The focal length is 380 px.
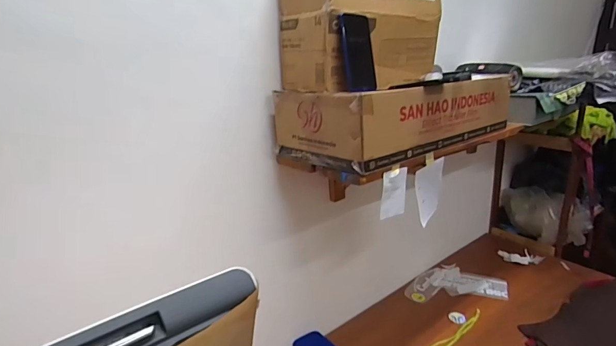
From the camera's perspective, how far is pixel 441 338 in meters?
1.20

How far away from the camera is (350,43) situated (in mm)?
761

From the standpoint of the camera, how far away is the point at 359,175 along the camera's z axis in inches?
28.66

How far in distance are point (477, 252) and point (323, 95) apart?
4.136 ft

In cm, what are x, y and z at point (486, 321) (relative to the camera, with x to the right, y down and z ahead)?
(61.5, 51.1, 125.1)

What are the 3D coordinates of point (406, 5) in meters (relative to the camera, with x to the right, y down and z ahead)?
(0.227, -0.384, 0.852)

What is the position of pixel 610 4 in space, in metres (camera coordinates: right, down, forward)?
(1.803, -1.003, 2.136)

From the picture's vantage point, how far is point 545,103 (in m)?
1.09

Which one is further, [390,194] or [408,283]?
[408,283]

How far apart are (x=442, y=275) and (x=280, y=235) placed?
761 mm

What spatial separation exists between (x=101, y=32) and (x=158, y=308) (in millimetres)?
486

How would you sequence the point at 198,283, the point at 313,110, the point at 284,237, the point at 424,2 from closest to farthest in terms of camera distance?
1. the point at 198,283
2. the point at 313,110
3. the point at 424,2
4. the point at 284,237

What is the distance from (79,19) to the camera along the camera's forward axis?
66.4 cm

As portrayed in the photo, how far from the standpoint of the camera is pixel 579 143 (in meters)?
1.47

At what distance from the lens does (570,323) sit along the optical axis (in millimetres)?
1156

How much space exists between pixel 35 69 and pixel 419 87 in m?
0.68

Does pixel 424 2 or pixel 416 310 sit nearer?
pixel 424 2

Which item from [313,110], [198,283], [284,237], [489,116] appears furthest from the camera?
[284,237]

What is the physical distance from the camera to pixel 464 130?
0.94 meters

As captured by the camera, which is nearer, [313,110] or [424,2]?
[313,110]

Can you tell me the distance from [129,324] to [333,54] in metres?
0.59

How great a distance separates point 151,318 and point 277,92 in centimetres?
54.7

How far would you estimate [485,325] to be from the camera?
1230 mm
